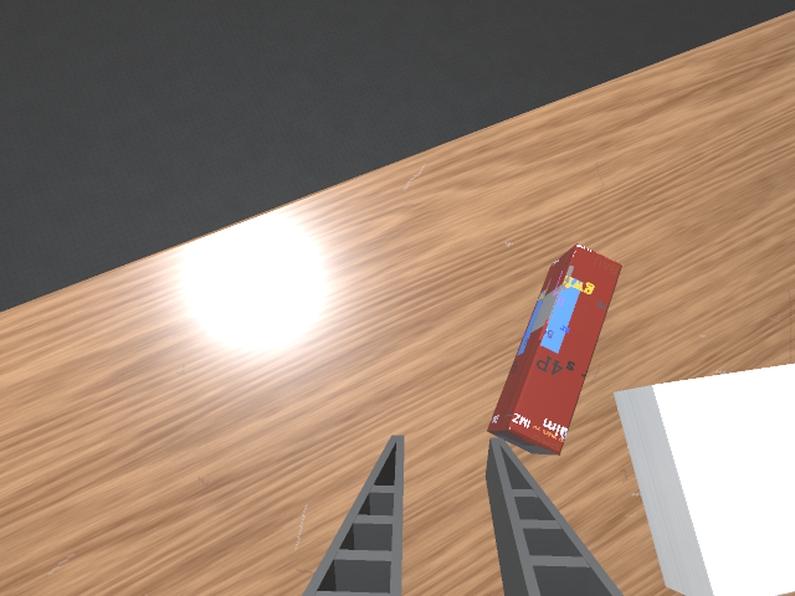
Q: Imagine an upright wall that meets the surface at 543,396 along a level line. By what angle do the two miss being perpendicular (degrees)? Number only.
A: 0
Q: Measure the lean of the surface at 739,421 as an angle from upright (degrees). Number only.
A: 90
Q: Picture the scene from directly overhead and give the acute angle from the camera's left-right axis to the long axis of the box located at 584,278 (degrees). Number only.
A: 65
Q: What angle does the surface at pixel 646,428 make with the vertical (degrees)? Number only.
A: 0
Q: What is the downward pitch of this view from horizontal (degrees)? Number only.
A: 72
